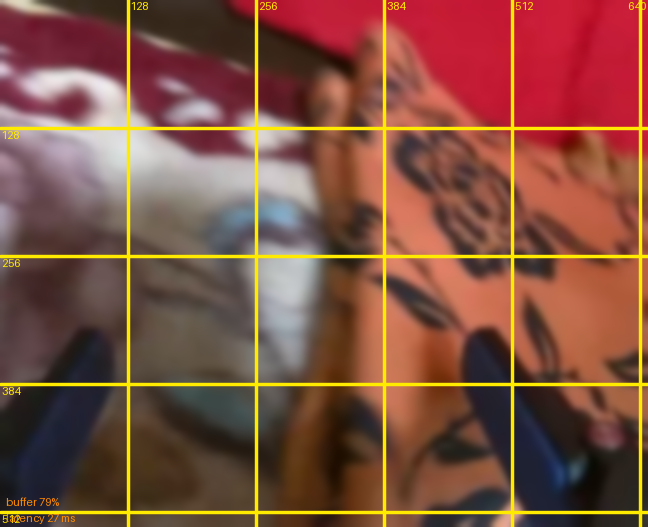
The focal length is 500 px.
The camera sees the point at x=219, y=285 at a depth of 17.0 centimeters.
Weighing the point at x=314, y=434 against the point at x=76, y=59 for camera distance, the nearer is the point at x=314, y=434.
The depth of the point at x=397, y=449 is 12.7 centimeters.
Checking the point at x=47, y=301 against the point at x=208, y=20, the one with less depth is the point at x=47, y=301.
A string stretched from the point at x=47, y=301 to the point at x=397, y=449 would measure 12.1 centimeters.
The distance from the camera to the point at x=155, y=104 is 21.3 centimeters.
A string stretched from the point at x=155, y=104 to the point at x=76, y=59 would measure 5.6 centimeters.
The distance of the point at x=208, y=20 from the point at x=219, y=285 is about 17.2 centimeters.
